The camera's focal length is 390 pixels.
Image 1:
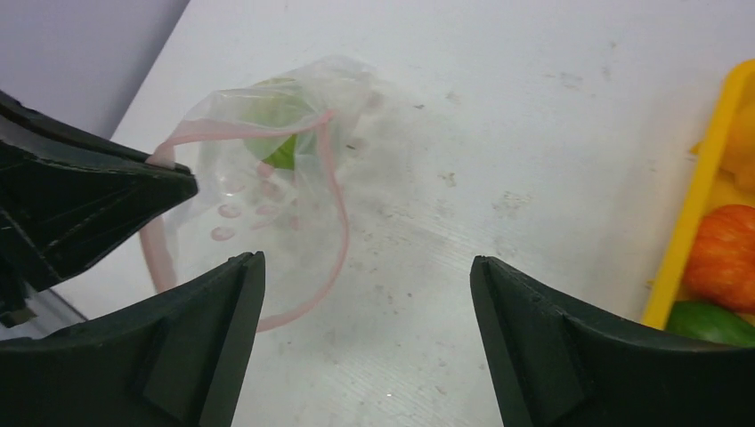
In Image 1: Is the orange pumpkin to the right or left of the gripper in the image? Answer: Right.
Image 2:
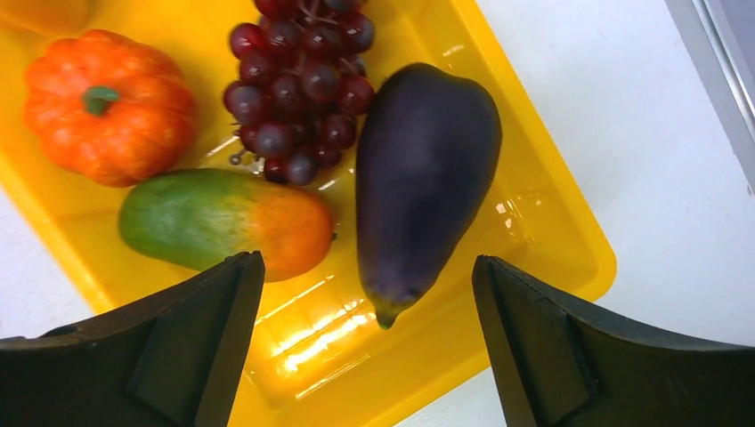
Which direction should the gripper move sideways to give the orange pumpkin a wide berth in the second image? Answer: Right.
